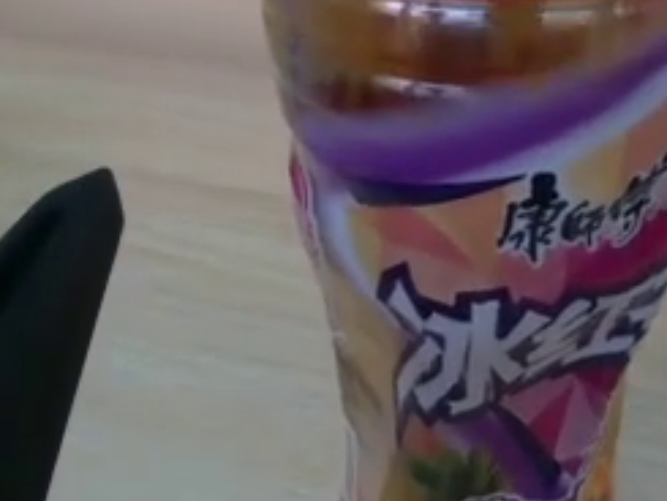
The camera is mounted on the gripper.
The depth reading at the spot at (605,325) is 12 centimetres.
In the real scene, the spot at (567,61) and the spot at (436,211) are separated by 2 centimetres, point to point.
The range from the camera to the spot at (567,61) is 9 centimetres.
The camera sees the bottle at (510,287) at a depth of 11 centimetres.
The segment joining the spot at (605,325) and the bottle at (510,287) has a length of 2 centimetres.
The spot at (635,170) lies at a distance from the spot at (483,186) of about 2 centimetres.
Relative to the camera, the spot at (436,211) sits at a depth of 10 centimetres.
